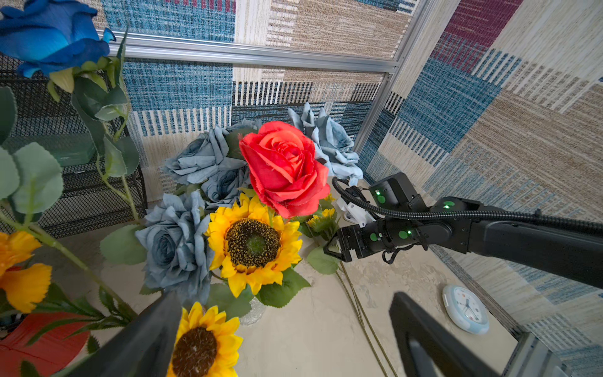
The yellow sunflower at (256, 249) sits on which side of the fingers, left or right? Answer in a sentence. Horizontally, the yellow sunflower at (256, 249) is offset from the gripper to the left.
how far do I still have to push forward to be even with the red rose
Answer in a sentence. Measured along the approach axis, the fingertips are short of the red rose by 8.4 cm.
does the gripper's pointing line pass within 3 cm of the red rose
Answer yes or no. yes
How much further along its pointing direction must the tool tip go to reach the level of the yellow sunflower at (256, 249)? Answer in a sentence. The approach-axis offset between the TCP and the yellow sunflower at (256, 249) is 8.9 cm.
